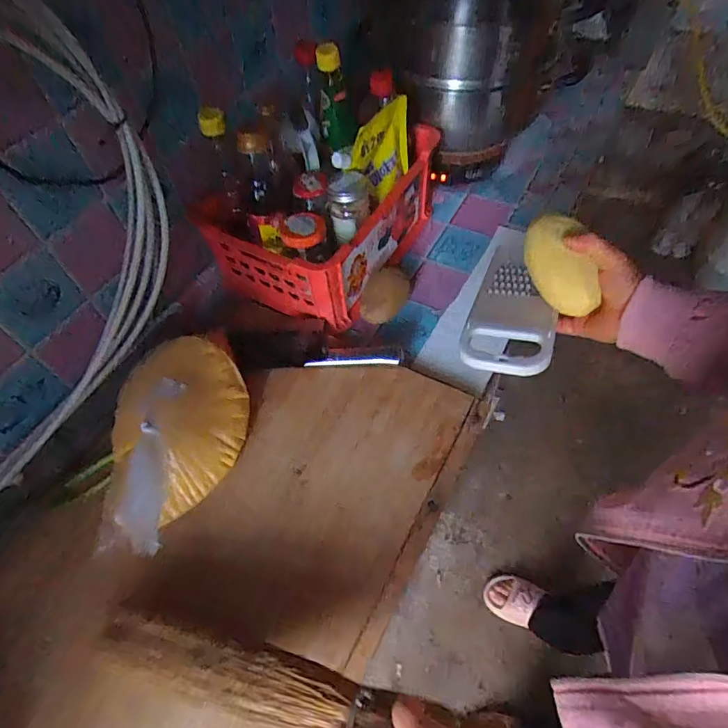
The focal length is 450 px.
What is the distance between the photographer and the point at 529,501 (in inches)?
56.59

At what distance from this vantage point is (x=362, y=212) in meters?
0.721

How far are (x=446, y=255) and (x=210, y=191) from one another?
442mm

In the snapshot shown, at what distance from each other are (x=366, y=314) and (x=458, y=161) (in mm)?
453

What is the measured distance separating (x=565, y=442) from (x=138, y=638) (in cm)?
137.6

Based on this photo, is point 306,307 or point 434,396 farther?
point 306,307

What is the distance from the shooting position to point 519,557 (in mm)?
1370

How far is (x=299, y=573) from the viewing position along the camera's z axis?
527mm

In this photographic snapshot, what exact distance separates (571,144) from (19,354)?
1096mm

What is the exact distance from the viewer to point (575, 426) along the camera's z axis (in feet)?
4.773

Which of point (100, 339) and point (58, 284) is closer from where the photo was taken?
point (58, 284)

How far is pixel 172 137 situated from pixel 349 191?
9.90 inches

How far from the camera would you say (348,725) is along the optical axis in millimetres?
374

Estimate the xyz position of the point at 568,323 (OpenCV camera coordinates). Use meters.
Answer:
(0.248, -0.048, 0.543)

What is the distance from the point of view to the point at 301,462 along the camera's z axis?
1.998ft

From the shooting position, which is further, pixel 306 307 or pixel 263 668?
pixel 306 307

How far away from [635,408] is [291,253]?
125.5 centimetres

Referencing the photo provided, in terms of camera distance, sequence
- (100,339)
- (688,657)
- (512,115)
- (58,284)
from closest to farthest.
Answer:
(688,657), (58,284), (100,339), (512,115)

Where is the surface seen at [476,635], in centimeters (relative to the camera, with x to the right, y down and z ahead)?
(30.3, 73.3, 121.2)

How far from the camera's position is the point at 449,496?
55.84 inches

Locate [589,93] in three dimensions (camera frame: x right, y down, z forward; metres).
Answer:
(0.421, -0.504, 0.839)

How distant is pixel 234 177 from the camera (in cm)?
66.2

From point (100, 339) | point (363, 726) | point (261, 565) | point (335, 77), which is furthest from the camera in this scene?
point (335, 77)
